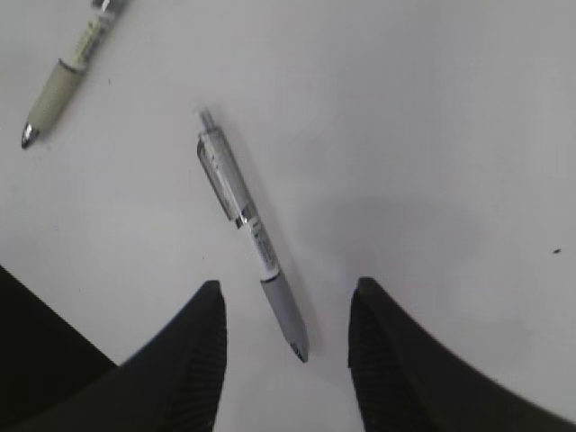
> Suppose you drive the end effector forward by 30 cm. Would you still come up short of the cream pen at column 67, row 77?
Nope.
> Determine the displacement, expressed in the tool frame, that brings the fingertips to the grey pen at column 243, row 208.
It's 2.0 cm to the left, 2.7 cm down and 11.1 cm forward in the gripper's frame.
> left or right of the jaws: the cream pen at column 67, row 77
left
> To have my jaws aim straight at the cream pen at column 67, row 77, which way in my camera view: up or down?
Up, in the image.
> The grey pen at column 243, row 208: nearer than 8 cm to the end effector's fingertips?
Nope.
